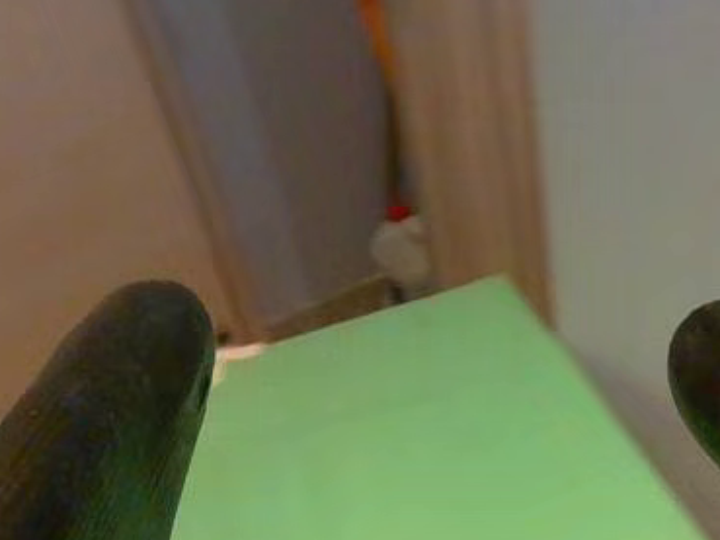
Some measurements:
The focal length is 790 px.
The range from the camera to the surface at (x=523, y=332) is 51 centimeters.
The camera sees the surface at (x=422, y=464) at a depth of 42 centimeters.
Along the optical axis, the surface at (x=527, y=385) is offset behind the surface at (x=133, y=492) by 38 centimeters.
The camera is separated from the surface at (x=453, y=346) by 51 centimeters.
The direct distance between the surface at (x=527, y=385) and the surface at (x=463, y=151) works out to 39 centimeters.
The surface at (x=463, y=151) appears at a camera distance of 80 centimeters.
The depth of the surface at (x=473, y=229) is 84 centimeters.
